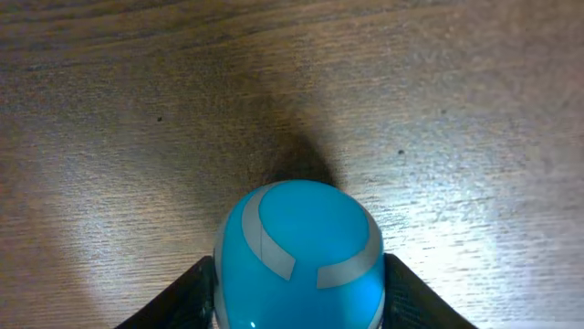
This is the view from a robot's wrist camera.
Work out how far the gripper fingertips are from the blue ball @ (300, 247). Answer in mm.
20 mm.
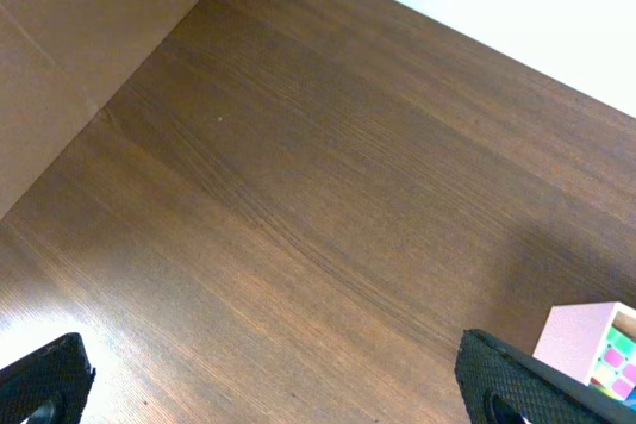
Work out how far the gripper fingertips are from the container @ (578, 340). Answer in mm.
431 mm.
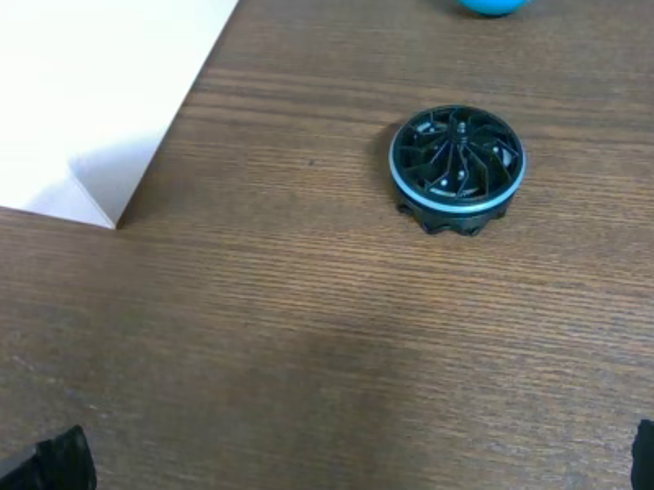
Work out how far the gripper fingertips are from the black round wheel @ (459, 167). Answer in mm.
137 mm.
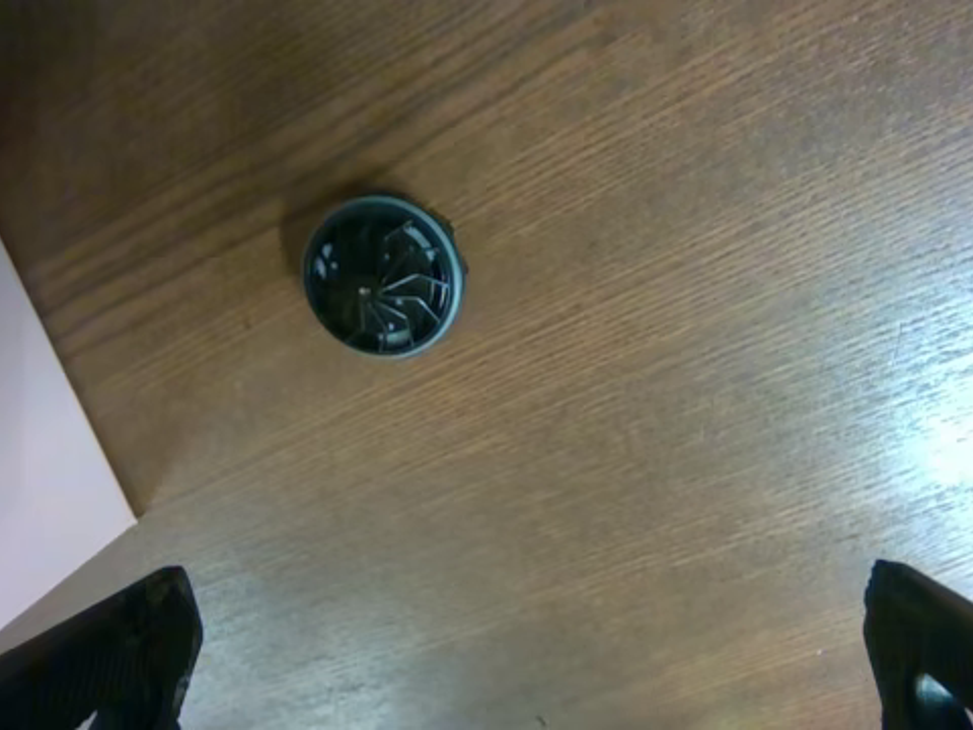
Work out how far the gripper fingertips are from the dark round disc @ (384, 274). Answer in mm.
137 mm.
